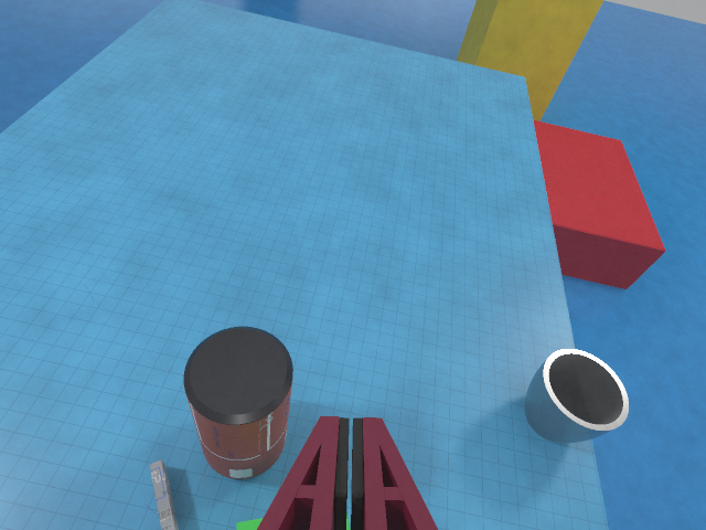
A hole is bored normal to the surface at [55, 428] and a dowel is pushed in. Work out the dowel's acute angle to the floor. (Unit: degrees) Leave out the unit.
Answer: 90
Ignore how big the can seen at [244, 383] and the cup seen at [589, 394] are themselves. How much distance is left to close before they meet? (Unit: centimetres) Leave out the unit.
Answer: 20.9
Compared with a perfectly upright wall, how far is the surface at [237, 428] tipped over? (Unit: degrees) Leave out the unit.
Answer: 1
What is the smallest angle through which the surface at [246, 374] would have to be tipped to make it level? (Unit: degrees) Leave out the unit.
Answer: 0
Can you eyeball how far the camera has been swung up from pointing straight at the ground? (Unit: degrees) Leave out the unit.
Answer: 41
